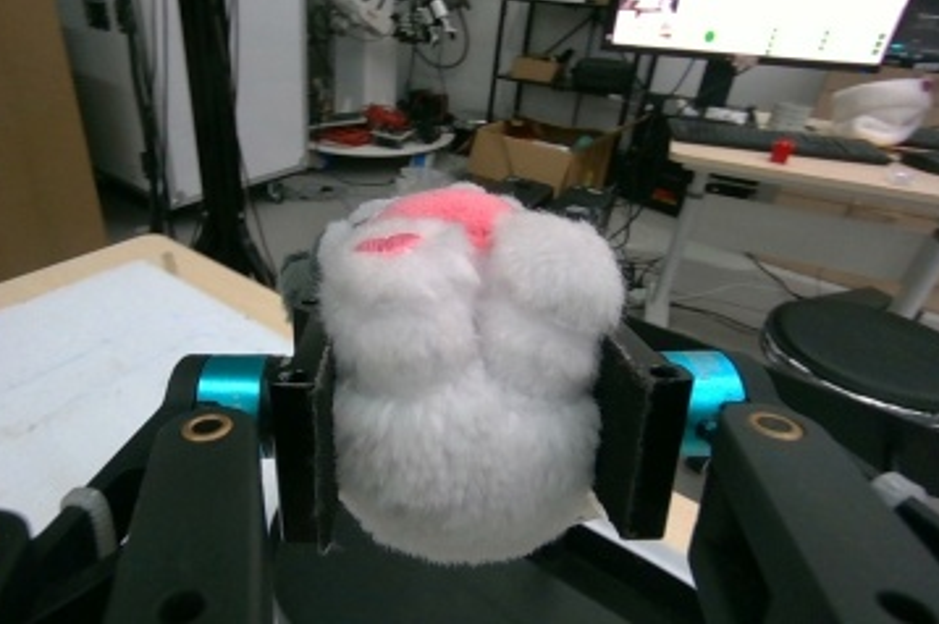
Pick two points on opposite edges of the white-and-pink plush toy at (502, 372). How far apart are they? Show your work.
True size ≈ 4.0 cm
Endpoints: (334, 361), (598, 379)
Apparent size = √((598 - 334)² + (379 - 361)²) = 265 px
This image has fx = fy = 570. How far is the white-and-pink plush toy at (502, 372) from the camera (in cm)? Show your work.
Depth = focal length · true size / apparent size = 570 · 4.0 / 265 = 8.6 cm
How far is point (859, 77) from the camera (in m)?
1.769
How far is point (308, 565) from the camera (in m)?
0.346
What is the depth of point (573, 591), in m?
0.341
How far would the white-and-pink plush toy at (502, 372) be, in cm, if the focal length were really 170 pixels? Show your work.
Depth = focal length · true size / apparent size = 170 · 4.0 / 265 = 2.6 cm
